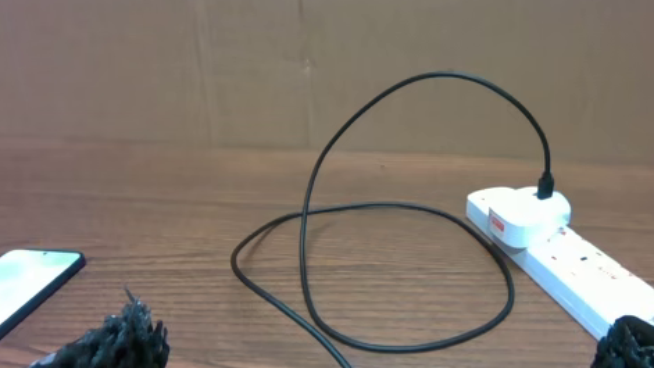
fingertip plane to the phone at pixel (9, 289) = 21.5 cm
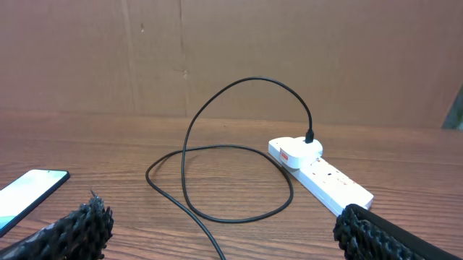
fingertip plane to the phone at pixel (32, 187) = 22.1 cm
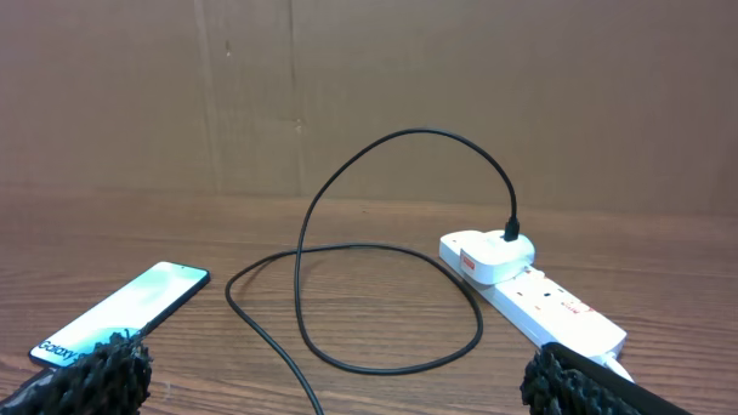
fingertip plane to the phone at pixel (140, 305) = 24.3 cm
